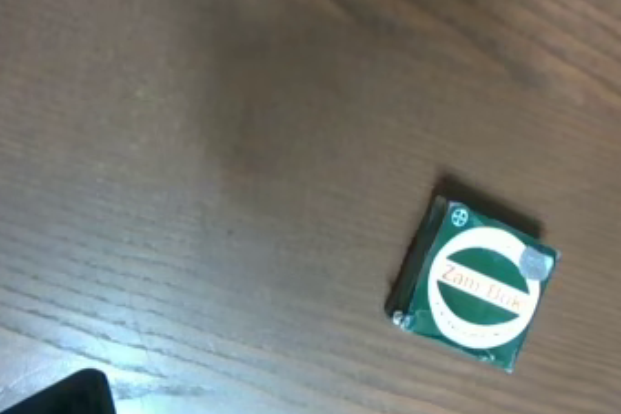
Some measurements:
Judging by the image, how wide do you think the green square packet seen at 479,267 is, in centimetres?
Roughly 6.6 cm.

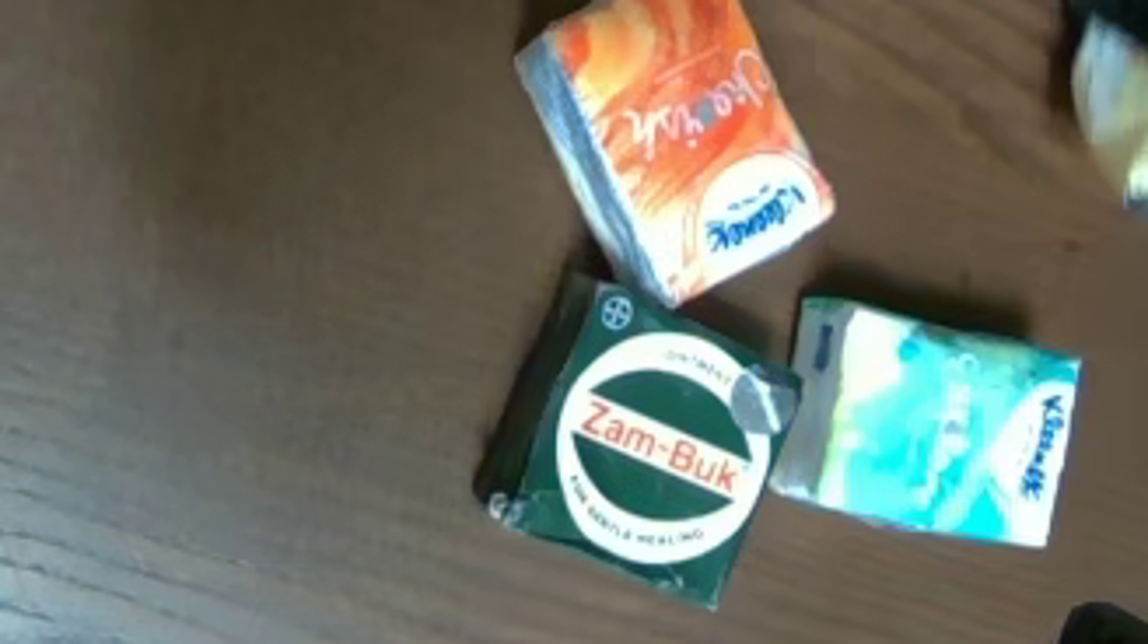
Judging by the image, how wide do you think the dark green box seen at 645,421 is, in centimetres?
Roughly 6.6 cm.

